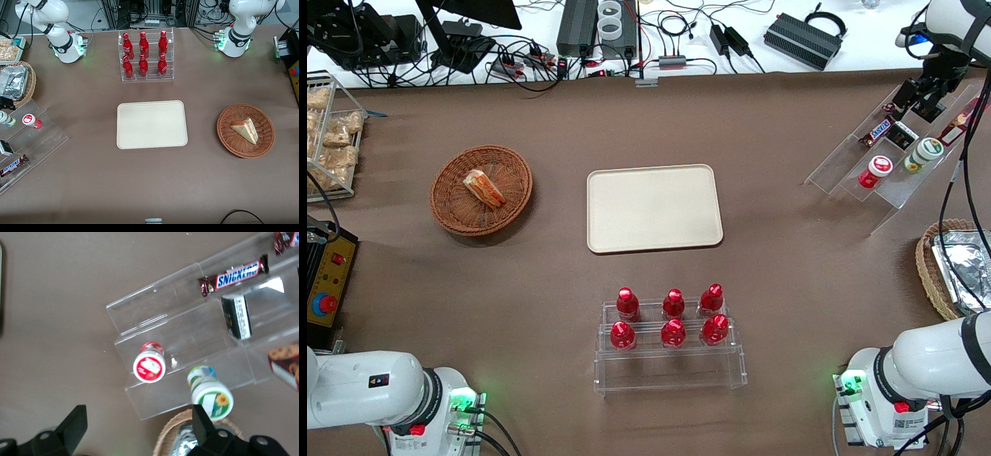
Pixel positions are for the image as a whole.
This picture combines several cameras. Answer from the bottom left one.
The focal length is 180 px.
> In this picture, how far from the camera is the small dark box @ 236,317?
approximately 0.304 m
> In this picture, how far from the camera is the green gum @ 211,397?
approximately 0.248 m
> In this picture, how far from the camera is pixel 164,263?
approximately 0.417 m
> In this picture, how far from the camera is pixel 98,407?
approximately 0.537 m
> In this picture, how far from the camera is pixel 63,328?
approximately 0.475 m
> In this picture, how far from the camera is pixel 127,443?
approximately 0.569 m
